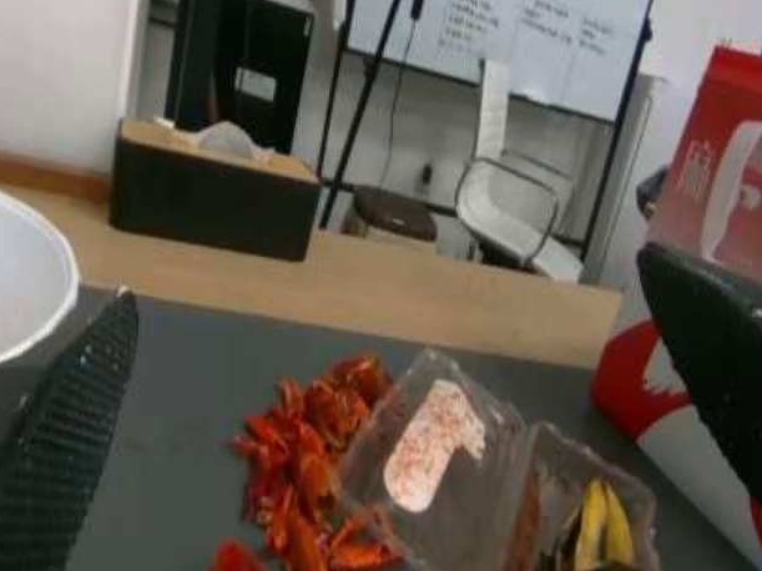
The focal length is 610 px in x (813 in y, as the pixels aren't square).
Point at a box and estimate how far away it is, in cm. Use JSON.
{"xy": [181, 191], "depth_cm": 66.6}
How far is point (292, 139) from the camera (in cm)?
287.3
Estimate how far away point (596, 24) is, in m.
2.837
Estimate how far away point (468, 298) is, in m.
0.786
